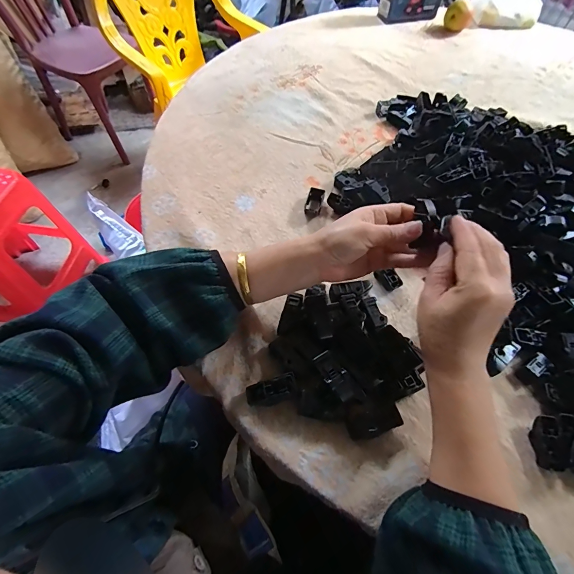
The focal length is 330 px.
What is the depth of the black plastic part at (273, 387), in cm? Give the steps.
Endpoints: (246, 399), (295, 384)
Real span ≈ 5.0 cm
Apparent span = √((295 − 246)² + (399 − 384)²) = 51 px
Depth = focal length × real span / apparent span = 330 × 5.0 / 51 = 32.4 cm
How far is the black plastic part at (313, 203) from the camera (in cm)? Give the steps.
Endpoints: (318, 188), (309, 218)
Real span ≈ 4.3 cm
Apparent span = √((318 − 309)² + (218 − 188)²) = 31 px
Depth = focal length × real span / apparent span = 330 × 4.3 / 31 = 45.8 cm
